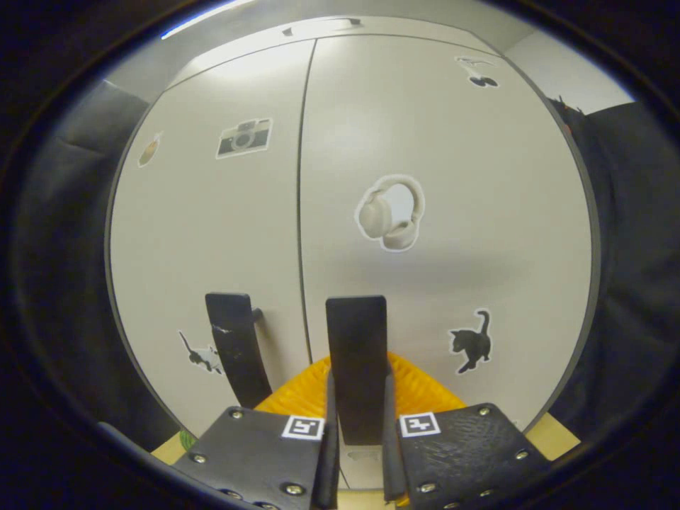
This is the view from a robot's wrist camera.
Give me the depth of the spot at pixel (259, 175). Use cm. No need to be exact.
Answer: 14 centimetres.
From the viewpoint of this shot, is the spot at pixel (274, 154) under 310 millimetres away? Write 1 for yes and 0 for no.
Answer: 1
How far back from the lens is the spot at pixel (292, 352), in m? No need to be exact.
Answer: 0.14 metres.
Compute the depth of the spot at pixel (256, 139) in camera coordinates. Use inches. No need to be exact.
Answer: 6 inches.
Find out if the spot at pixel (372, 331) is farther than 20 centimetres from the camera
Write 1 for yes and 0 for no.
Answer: 0
